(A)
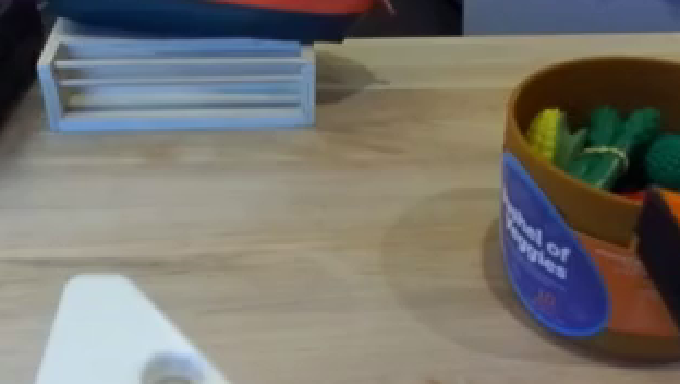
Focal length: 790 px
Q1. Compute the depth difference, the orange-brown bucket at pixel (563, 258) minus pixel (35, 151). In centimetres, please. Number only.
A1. -15.2

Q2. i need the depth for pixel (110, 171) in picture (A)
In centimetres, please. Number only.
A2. 50.2

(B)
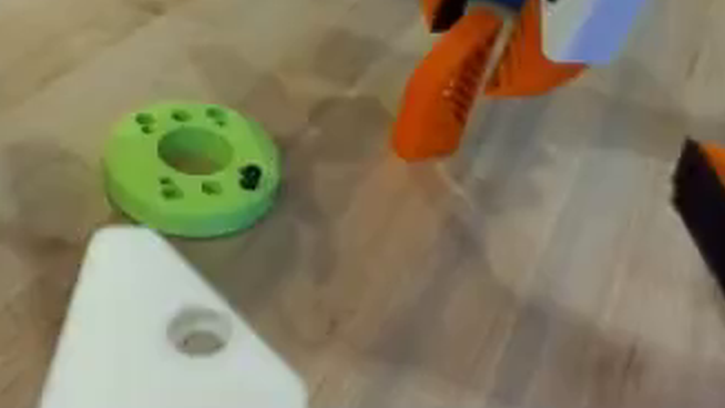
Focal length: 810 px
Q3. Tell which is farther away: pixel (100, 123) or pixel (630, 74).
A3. pixel (630, 74)

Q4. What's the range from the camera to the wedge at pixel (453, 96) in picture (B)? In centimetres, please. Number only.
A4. 44.6

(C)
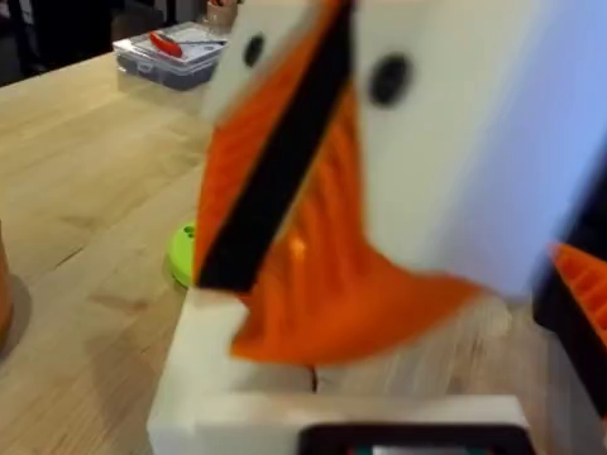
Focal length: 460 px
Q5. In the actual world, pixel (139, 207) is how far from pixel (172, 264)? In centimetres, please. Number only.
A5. 10.7

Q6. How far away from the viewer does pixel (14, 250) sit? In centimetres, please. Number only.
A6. 38.9

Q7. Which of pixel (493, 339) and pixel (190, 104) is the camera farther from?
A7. pixel (190, 104)

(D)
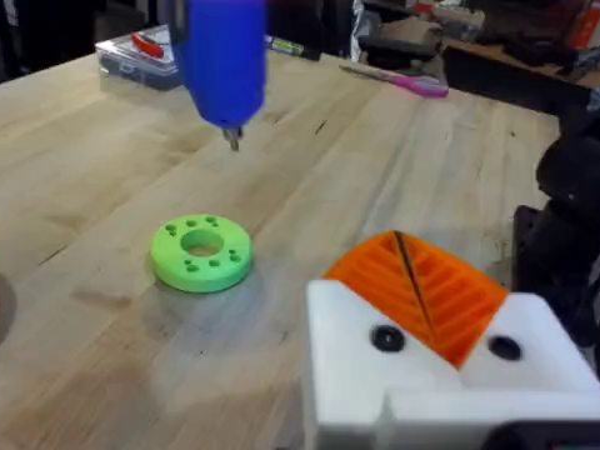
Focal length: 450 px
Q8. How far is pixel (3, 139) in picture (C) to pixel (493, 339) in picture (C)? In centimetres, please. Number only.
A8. 55.0

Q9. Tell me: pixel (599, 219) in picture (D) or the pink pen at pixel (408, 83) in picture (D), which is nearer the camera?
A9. pixel (599, 219) in picture (D)

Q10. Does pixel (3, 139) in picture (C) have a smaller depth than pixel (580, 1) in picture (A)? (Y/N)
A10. Y

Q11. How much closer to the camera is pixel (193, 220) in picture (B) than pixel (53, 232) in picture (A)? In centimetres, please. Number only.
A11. 7.8

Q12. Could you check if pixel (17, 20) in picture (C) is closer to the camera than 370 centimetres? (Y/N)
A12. Y

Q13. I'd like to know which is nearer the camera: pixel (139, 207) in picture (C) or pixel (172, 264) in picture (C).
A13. pixel (172, 264) in picture (C)

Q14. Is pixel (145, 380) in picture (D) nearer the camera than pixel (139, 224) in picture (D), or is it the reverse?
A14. pixel (145, 380) in picture (D)

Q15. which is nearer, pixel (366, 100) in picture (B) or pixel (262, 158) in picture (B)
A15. pixel (262, 158) in picture (B)

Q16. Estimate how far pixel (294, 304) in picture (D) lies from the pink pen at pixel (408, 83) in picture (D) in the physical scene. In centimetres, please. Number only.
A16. 61.2

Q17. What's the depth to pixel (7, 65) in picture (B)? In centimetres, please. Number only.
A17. 44.8

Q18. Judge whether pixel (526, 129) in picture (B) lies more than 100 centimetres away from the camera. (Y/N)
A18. N

